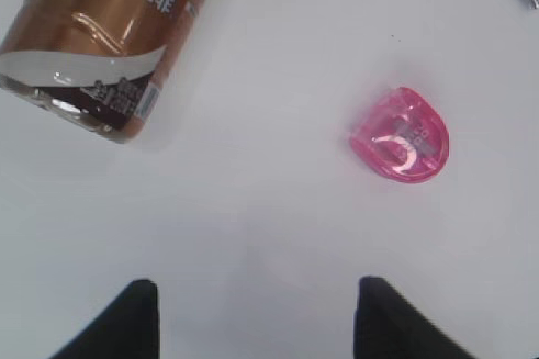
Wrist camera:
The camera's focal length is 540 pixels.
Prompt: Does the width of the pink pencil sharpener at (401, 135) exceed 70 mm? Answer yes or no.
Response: no

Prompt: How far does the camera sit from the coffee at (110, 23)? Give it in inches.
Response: 7.2

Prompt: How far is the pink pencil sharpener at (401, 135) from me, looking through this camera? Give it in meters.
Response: 0.243

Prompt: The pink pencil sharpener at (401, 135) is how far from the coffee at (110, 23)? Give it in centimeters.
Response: 13.4

